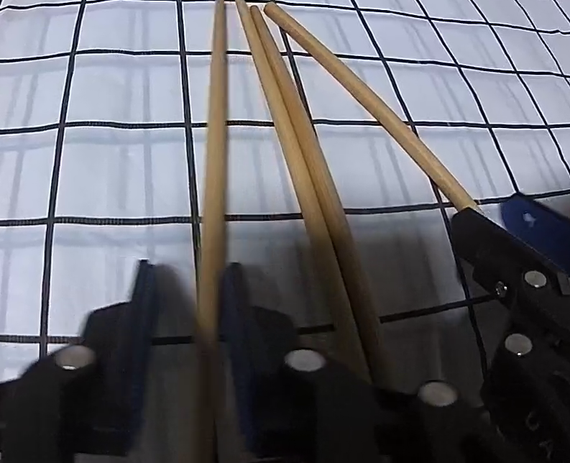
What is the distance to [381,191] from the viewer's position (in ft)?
0.534

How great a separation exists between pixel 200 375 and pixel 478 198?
128 mm

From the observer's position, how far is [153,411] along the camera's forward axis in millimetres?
113

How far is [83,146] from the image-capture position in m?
0.142

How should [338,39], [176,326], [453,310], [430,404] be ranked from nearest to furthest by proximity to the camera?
1. [430,404]
2. [176,326]
3. [453,310]
4. [338,39]

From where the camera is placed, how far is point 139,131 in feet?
0.492

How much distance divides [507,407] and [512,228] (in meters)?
0.098

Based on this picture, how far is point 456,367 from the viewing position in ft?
0.458

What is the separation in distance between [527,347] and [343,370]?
4.8 centimetres

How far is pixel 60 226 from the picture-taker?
128 millimetres

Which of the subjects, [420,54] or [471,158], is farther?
[420,54]

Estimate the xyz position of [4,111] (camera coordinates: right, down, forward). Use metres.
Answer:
(-0.107, -0.044, 0.140)

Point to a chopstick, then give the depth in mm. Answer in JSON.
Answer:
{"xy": [215, 143], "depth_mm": 155}

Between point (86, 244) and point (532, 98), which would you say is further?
point (532, 98)

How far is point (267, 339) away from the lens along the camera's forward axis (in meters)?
0.091

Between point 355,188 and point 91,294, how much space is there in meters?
0.098

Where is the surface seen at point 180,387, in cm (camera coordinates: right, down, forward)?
(-2.8, 4.5, 11.8)

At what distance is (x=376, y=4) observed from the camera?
0.715ft
